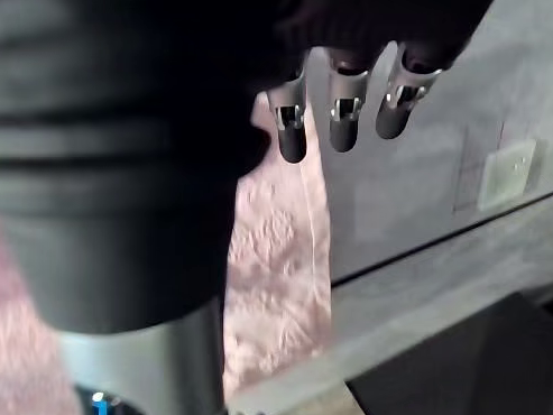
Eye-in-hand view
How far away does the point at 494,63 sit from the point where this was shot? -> about 35.8 cm
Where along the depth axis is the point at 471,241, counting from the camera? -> about 51.8 cm
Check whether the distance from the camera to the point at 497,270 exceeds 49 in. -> no
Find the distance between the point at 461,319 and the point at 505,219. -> about 19.8 cm
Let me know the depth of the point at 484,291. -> about 59.7 cm
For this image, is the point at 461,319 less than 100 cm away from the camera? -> yes
